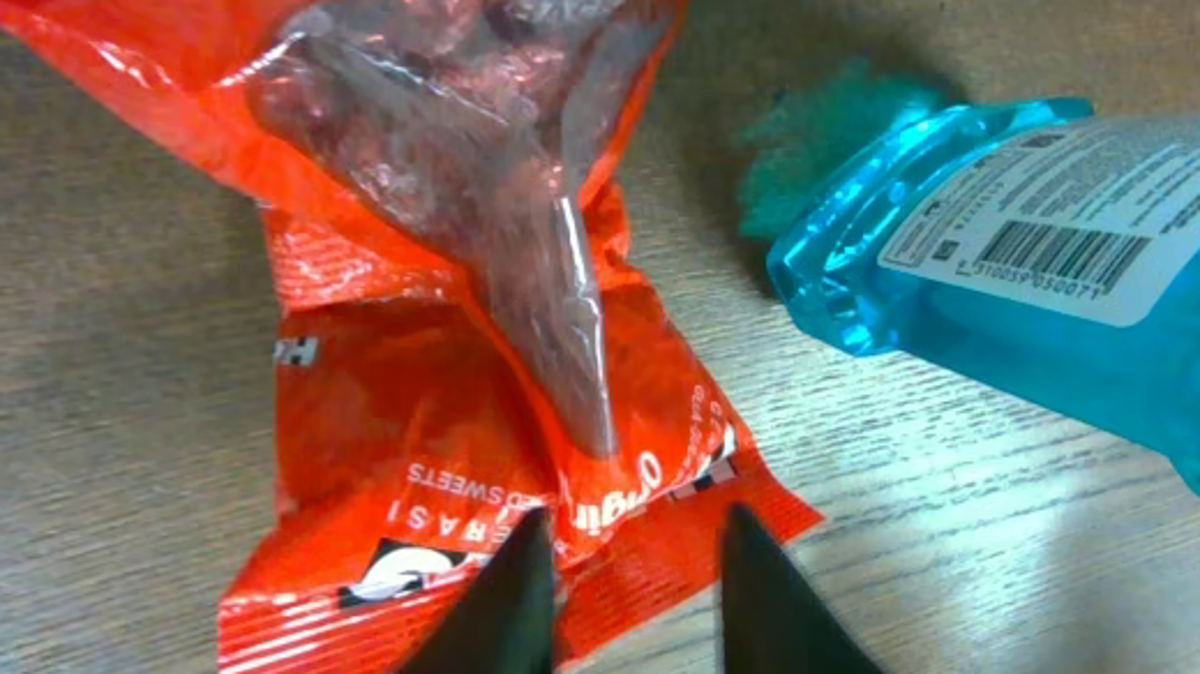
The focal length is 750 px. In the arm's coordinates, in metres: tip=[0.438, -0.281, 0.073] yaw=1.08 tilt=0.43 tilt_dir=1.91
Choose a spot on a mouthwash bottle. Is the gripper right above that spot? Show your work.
Mouthwash bottle: pixel (1120, 264)
Spot straight below the gripper: (580, 453)
Offset right in the image ≈ 0.064 m
Offset up in the image ≈ 0.035 m
Image right, in the arm's axes = (cos(yaw), sin(yaw)) = (cos(1.08), sin(1.08)) = (0.471, 0.882)
Image up, in the arm's axes = (-sin(yaw), cos(yaw)) = (-0.882, 0.471)
Move = offset right * image right + offset up * image up = 0.064 * (0.471, 0.882) + 0.035 * (-0.882, 0.471) = (-0.001, 0.073) m
Goal = tip + move = (0.438, -0.281) + (-0.001, 0.073) = (0.437, -0.208) m
Distance to move = sqrt((-0.001)^2 + 0.073^2) = 0.073 m
Lined up (within 0.02 m)? 0.073 >= 0.02, so no
